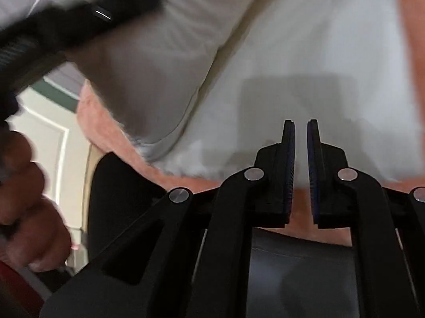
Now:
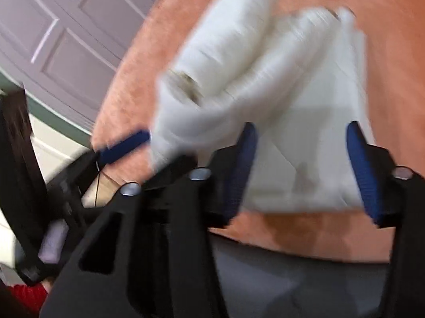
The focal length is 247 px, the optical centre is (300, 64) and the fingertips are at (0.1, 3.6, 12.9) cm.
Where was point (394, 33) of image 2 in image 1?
out of view
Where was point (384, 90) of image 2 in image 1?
[421, 44]
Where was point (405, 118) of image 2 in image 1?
out of view
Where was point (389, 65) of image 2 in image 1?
[423, 17]
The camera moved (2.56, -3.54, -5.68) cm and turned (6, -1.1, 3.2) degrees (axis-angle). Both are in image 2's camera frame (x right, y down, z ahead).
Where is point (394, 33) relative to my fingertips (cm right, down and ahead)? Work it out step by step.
Same point in image 1: out of view, so can't triangulate
Estimated depth ≈ 33.5 cm
Right of the camera ≈ 13.6 cm
Down from the camera ≈ -4.4 cm
From the fingertips = (right, down, depth) - fingertips = (13.6, -4.4, 33.5) - (0.1, 3.6, 12.9) = (13.5, -8.0, 20.6) cm
Between the fingers? no
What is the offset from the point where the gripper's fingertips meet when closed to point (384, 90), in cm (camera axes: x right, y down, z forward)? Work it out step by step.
Same point in image 1: (421, 44)
Lens distortion: too large to triangulate
Estimated depth ≈ 29.3 cm
Right of the camera ≈ 10.5 cm
Down from the camera ≈ 3.3 cm
From the fingertips = (right, down, depth) - fingertips = (10.5, 3.3, 29.3) - (0.1, 3.6, 12.9) = (10.4, -0.3, 16.4) cm
Between the fingers? no
